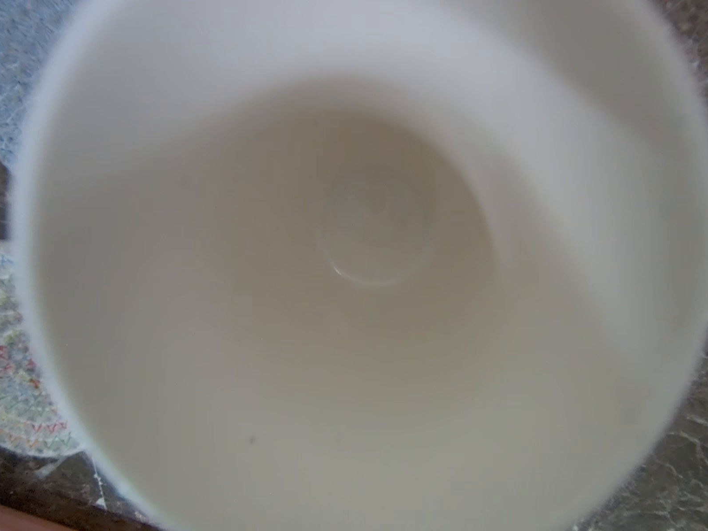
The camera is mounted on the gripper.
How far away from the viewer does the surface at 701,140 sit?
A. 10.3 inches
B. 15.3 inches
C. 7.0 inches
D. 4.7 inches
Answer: D
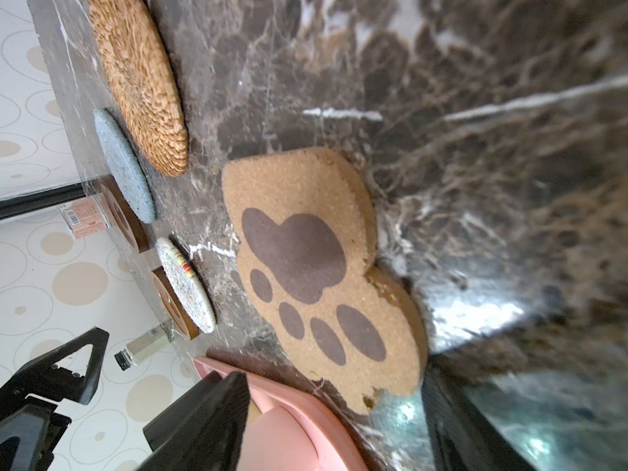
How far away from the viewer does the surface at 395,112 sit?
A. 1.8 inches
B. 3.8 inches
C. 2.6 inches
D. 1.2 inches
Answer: C
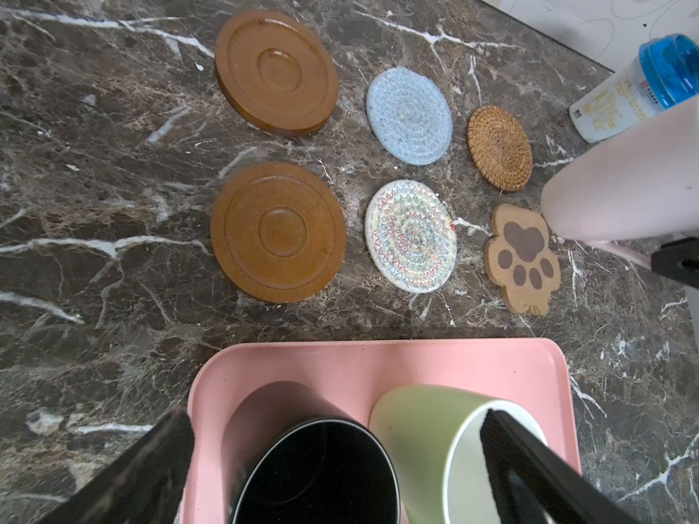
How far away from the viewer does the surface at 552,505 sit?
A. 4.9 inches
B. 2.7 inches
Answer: B
